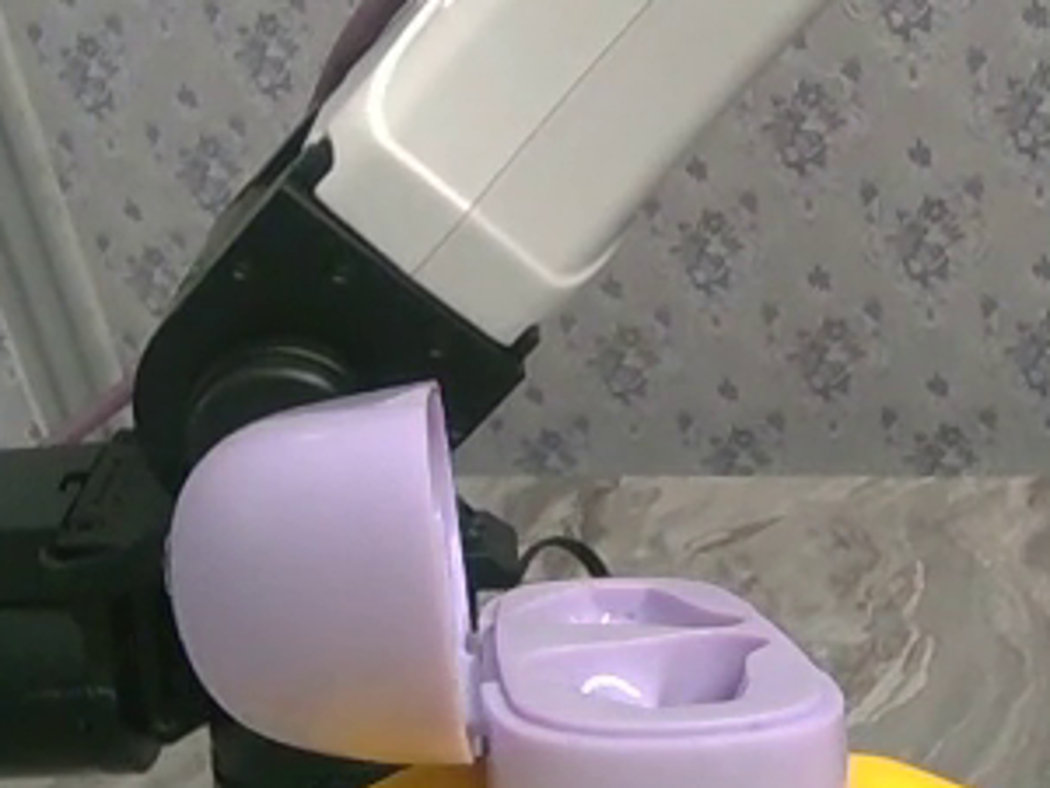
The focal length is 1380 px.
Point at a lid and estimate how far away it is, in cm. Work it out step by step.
Position in the image: (320, 590)
Opposite edges: (293, 409), (342, 753)
Apparent size = √((342 - 293)² + (753 - 409)²) = 347 px
Physical size ≈ 1.9 cm
Distance from the camera = focal length · physical size / apparent size = 1380 · 1.9 / 347 = 7.6 cm
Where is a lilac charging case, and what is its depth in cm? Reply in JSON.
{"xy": [652, 730], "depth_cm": 6.9}
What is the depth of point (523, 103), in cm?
24.8
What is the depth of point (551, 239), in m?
0.256
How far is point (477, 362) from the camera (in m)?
0.257
